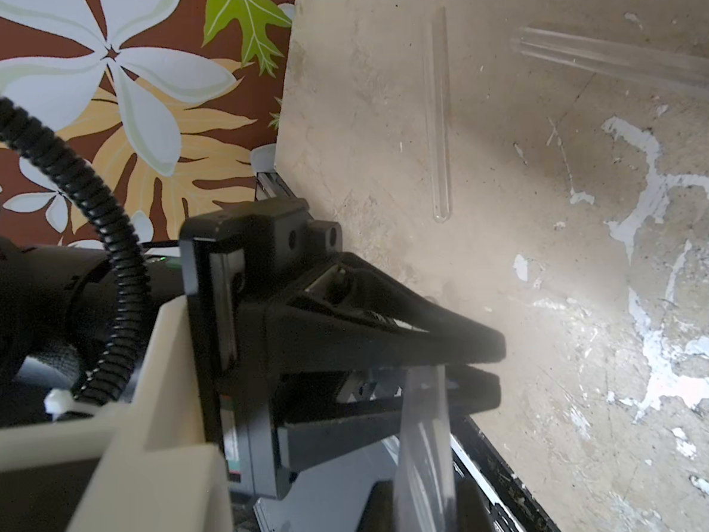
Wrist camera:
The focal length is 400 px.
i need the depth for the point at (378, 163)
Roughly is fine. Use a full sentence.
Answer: The point at (378, 163) appears at a camera distance of 40 centimetres.
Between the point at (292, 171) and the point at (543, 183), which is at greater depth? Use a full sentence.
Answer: In terms of distance to the camera, between the point at (292, 171) and the point at (543, 183) the larger belongs to the point at (292, 171).
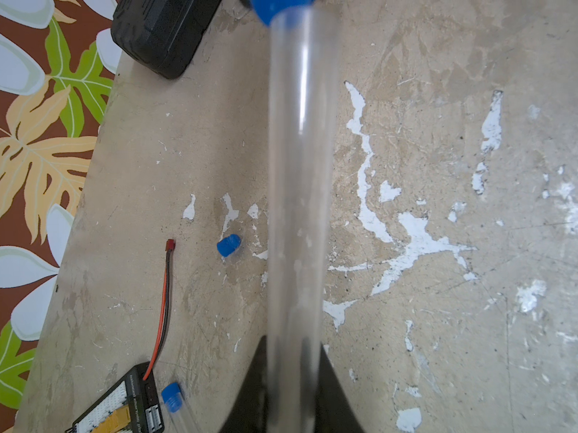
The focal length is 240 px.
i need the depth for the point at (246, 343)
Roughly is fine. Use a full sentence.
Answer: The point at (246, 343) appears at a camera distance of 22 centimetres.
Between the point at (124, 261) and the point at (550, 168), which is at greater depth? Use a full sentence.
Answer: In terms of distance to the camera, between the point at (124, 261) and the point at (550, 168) the larger belongs to the point at (124, 261).
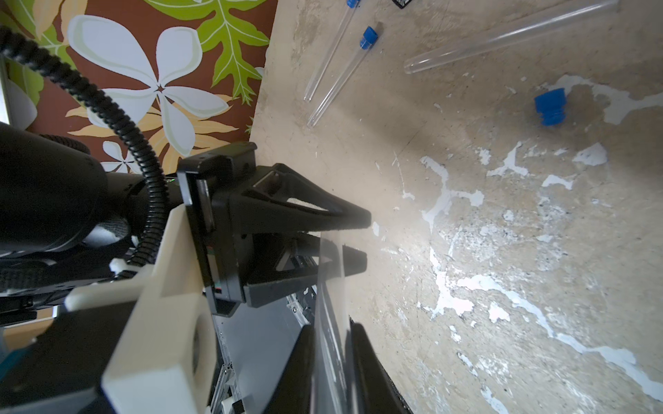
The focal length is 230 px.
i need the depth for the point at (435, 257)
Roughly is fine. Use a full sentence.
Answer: The point at (435, 257) appears at a camera distance of 24 centimetres.
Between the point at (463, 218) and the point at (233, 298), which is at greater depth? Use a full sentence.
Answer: In terms of distance to the camera, between the point at (463, 218) and the point at (233, 298) the larger belongs to the point at (463, 218).
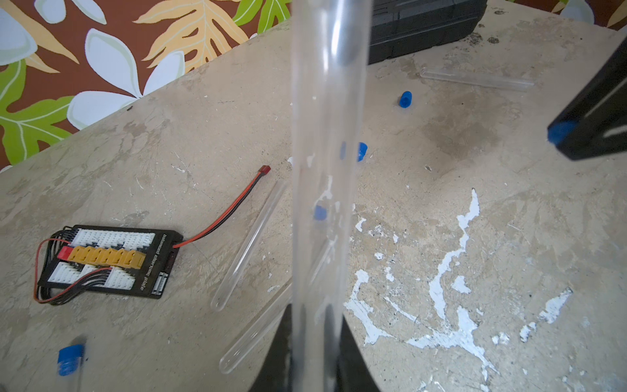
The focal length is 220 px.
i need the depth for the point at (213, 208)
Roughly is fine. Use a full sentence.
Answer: The point at (213, 208) appears at a camera distance of 28 centimetres.
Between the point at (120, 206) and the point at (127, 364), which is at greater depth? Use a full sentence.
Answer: In terms of distance to the camera, between the point at (120, 206) and the point at (127, 364) the larger belongs to the point at (120, 206).
